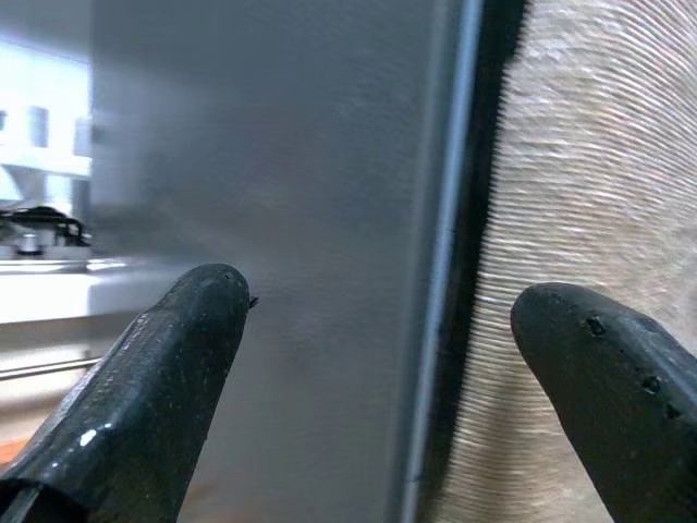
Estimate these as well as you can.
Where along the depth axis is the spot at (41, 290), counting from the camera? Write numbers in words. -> Forty-four centimetres
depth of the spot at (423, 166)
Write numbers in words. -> Twelve centimetres
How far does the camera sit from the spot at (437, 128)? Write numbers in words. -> Eleven centimetres
